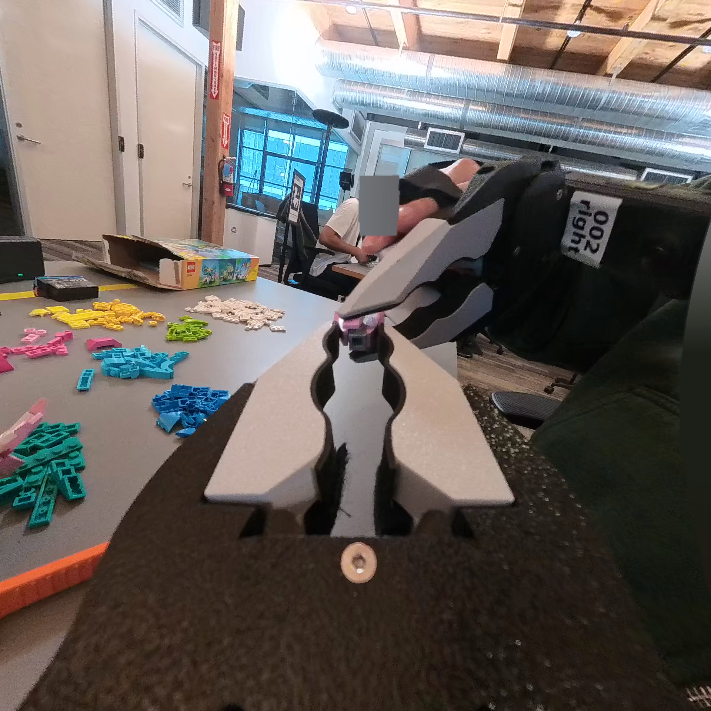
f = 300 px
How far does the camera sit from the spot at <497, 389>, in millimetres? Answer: Approx. 2378 millimetres
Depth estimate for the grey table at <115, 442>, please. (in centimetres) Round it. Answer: Approx. 22 centimetres
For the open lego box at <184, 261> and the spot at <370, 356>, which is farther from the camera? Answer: The open lego box at <184, 261>
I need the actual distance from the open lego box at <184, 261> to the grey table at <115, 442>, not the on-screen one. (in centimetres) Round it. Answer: Approx. 44 centimetres
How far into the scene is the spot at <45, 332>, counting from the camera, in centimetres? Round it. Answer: Approx. 33 centimetres
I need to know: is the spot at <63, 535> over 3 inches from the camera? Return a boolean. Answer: True
